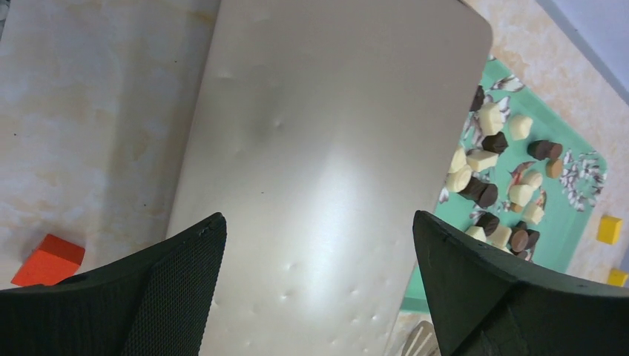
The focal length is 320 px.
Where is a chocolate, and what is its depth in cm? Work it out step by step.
Location: (494, 142)
Edge pixels: (484, 148), (506, 140)
Span in the image = sqrt((506 - 484)**2 + (148 - 140)**2) = 23 px
True span ~ 2.8 cm
Depth = focal length * true span / span in the image = 320 * 2.8 / 23 = 39.0 cm
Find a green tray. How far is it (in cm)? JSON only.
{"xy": [567, 194], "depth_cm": 53.4}
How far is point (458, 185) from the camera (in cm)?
37.7
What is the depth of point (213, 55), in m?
0.173
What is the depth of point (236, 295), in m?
0.214
